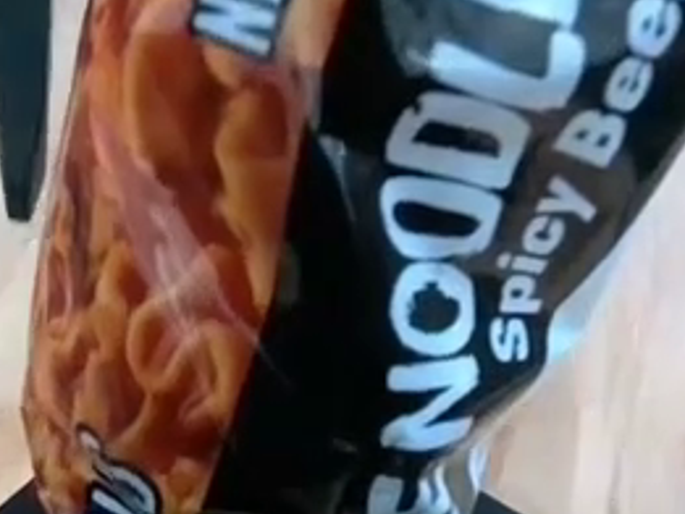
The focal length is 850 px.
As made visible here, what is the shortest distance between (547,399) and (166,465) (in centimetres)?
27.1

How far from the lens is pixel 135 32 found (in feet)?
0.199

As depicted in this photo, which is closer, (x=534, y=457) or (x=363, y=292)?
(x=363, y=292)

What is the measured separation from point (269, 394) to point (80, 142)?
0.025 m

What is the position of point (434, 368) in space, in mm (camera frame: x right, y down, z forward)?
(6, 8, 64)

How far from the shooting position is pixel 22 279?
13.08 inches

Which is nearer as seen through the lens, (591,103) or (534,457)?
(591,103)

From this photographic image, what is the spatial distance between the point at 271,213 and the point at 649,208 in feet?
1.165

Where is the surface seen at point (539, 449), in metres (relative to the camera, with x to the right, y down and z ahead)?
(0.065, 0.066, 0.307)

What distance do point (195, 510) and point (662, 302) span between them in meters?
0.318

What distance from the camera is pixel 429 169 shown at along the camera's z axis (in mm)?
59

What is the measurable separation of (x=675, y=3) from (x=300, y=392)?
3.4 centimetres

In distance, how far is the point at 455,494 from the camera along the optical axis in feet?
0.228

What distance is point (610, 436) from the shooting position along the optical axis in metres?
0.313

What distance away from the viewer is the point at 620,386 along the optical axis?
0.327 meters

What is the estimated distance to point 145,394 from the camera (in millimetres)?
66

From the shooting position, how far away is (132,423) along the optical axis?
6.6cm

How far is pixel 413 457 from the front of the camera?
0.216 ft

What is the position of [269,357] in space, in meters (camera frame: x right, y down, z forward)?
(-0.005, 0.007, 0.062)
